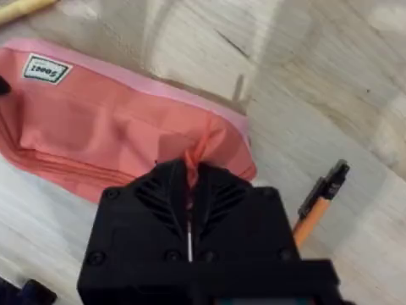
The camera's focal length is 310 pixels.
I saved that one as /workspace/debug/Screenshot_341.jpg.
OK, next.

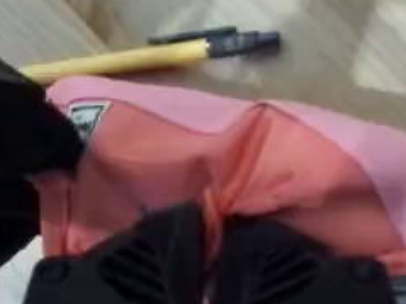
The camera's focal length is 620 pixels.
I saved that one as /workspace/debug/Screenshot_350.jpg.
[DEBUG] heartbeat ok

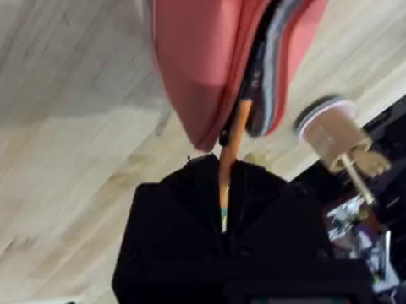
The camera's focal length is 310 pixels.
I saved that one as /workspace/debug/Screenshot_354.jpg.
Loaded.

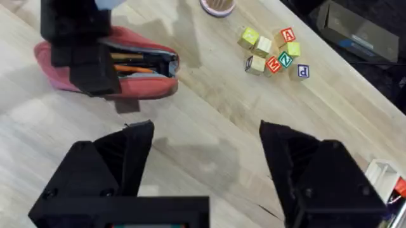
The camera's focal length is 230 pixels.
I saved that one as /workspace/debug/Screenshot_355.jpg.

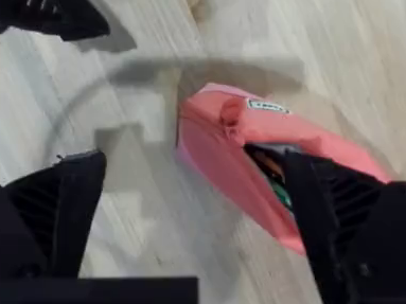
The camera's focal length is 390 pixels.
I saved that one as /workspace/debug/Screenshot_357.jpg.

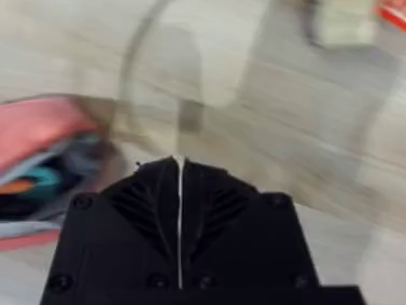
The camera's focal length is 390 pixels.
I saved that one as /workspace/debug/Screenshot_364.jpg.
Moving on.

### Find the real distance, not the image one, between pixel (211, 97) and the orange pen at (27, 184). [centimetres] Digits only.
13.9

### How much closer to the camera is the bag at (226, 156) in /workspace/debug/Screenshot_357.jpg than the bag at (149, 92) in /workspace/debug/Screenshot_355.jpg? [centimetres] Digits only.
11.1

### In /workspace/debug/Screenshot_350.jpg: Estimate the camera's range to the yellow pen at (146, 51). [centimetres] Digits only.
29.9

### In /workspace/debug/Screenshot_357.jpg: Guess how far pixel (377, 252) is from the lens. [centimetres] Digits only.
11.7

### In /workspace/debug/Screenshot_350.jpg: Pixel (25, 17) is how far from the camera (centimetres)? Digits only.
32.7

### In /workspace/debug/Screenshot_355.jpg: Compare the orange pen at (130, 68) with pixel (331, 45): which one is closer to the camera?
orange pen at (130, 68)

